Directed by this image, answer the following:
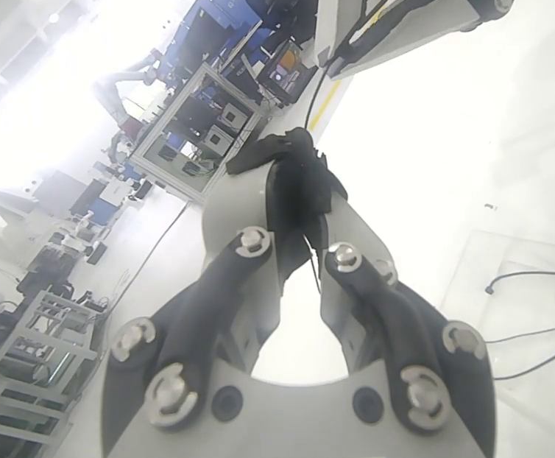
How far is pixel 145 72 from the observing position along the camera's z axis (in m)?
3.420

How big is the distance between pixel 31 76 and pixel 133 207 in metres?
2.753

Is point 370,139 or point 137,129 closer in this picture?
point 370,139

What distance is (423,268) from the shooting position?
310 millimetres

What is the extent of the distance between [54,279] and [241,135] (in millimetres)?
3717

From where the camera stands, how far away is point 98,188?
5.608 m

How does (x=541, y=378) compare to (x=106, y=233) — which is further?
(x=106, y=233)

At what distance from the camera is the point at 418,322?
0.077 metres

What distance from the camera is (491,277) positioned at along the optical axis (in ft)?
0.840

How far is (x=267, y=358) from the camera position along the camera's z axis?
438 mm

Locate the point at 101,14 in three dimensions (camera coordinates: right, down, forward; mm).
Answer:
(-2857, -3535, 5010)

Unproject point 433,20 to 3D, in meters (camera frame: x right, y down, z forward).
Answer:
(0.057, -0.076, 0.103)

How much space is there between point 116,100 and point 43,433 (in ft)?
10.276

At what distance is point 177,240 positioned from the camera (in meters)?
3.842

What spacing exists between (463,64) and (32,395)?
14.256 ft

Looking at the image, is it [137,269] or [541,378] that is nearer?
[541,378]

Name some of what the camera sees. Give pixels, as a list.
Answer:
- black zip tie (313, 105)

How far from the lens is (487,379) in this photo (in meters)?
0.070
